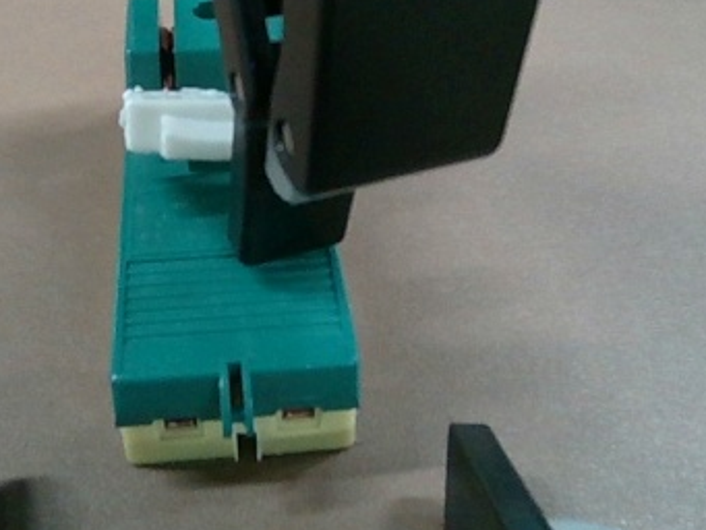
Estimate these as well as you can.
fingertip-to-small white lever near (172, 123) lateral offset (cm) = left 0.7
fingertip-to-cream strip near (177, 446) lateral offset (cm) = left 0.6
